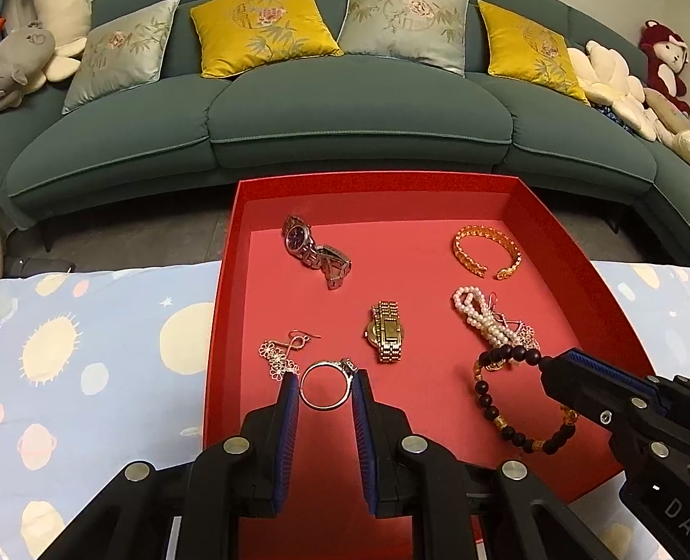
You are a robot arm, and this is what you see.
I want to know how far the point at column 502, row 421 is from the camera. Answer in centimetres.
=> 15.4 cm
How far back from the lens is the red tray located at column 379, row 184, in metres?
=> 0.247 m
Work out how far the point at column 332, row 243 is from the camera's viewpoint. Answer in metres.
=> 0.251 m
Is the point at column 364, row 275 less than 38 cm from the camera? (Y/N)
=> Y
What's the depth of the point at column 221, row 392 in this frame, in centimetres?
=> 13.2 cm
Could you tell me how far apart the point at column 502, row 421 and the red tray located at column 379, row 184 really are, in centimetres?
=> 18.7 cm
